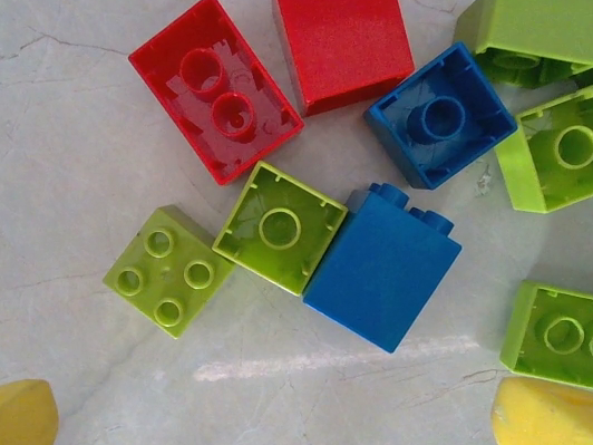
Pointing the fingers straight at the blue lego located at (386, 262) calls for a shift of 3.3 cm right and 1.0 cm up.
Laterally, the lime green brick located at (282, 224) lies away from the gripper tips by 0.3 cm right.
For the arm to point straight at the lime green brick located at (282, 224), its up/down shift in the gripper's own frame is 1.4 cm up.
The remaining forward travel before the fingers are even with the blue lego located at (386, 262) is 4.3 cm.
